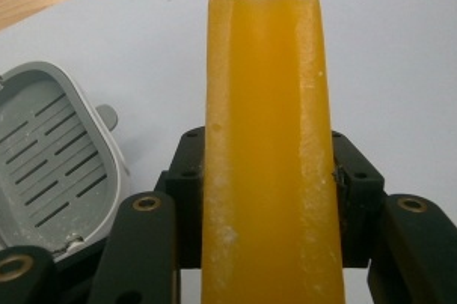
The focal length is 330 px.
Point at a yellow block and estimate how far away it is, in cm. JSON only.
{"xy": [272, 256], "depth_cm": 7.3}
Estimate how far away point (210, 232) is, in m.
0.07
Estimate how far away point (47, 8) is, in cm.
28.7
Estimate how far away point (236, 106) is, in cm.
8.4
